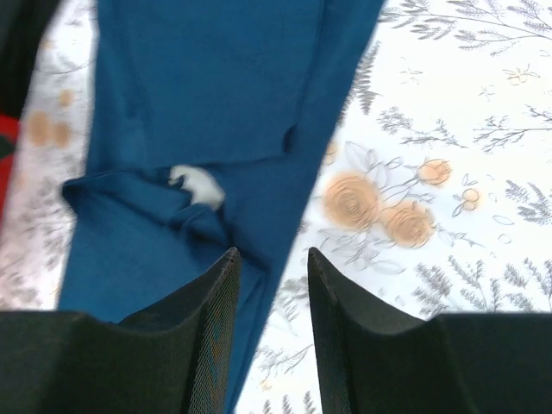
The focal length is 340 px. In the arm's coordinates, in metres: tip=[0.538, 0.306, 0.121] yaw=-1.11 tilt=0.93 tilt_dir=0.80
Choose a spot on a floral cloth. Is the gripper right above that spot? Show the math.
Floral cloth: pixel (429, 207)
Going straight down, the gripper lands at: (333, 235)
Offset right in the picture: about 0.064 m
Offset up in the picture: about 0.021 m
Picture right, in the arm's axes = (cos(yaw), sin(yaw)) = (cos(-1.11), sin(-1.11)) = (0.445, -0.896)
Picture up, in the arm's axes = (-sin(yaw), cos(yaw)) = (0.896, 0.445)
Move = offset right * picture right + offset up * picture up = 0.064 * (0.445, -0.896) + 0.021 * (0.896, 0.445) = (0.047, -0.048) m
Goal = tip + move = (0.538, 0.306) + (0.047, -0.048) = (0.585, 0.258) m
Length of the move = sqrt(0.047^2 + (-0.048)^2) = 0.067 m
Lined up (within 0.02 m)? 0.067 >= 0.02, so no
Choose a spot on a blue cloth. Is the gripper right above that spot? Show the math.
Blue cloth: pixel (227, 88)
Going straight down, the gripper lands at: (333, 235)
Offset right in the picture: about -0.084 m
Offset up in the picture: about 0.115 m
Picture right, in the arm's axes = (cos(yaw), sin(yaw)) = (cos(-1.11), sin(-1.11)) = (0.445, -0.896)
Picture up, in the arm's axes = (-sin(yaw), cos(yaw)) = (0.896, 0.445)
Move = offset right * picture right + offset up * picture up = -0.084 * (0.445, -0.896) + 0.115 * (0.896, 0.445) = (0.066, 0.126) m
Goal = tip + move = (0.538, 0.306) + (0.066, 0.126) = (0.604, 0.432) m
Length of the move = sqrt(0.066^2 + 0.126^2) = 0.142 m
Lined up (within 0.02 m)? 0.142 >= 0.02, so no
